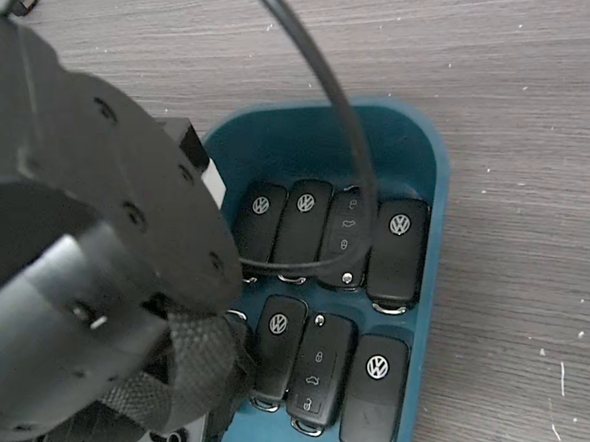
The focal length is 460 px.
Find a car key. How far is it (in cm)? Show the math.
Pixel: (332, 333)
Opposite edges: (294, 368), (342, 380)
Span in pixels = sqrt((342 - 294)^2 + (380 - 368)^2) = 49 px
True span ≈ 3.1 cm
Depth = focal length * true span / span in pixels = 460 * 3.1 / 49 = 29.1 cm
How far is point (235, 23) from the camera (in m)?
0.423
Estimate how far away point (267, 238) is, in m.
0.316
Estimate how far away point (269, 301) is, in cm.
29.7
